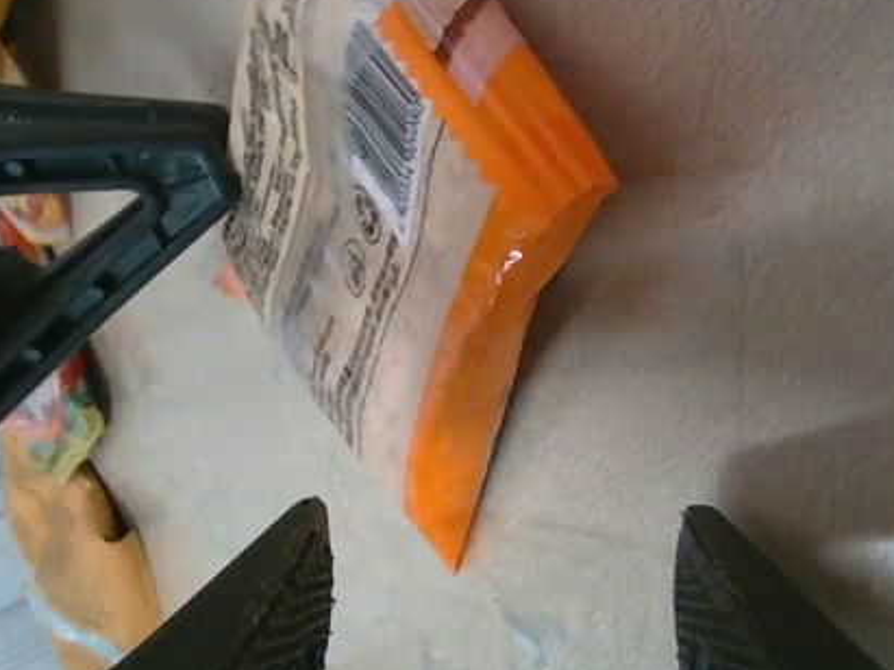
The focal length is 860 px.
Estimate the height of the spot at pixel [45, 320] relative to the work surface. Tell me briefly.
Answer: It's 1.7 in up.
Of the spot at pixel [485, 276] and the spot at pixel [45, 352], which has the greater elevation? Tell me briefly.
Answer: It's the spot at pixel [45, 352].
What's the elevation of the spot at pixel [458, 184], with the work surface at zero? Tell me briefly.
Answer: Its height is 0.6 in.
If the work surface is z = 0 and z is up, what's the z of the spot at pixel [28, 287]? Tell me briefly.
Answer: Its height is 1.6 in.
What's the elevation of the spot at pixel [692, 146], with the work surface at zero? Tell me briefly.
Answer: It's 0.0 in up.
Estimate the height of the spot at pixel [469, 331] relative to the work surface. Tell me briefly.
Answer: It's 0.6 in up.
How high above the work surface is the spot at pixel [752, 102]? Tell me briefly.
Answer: Its height is 0.0 in.
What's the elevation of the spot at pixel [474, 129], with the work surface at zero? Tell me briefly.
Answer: It's 0.6 in up.
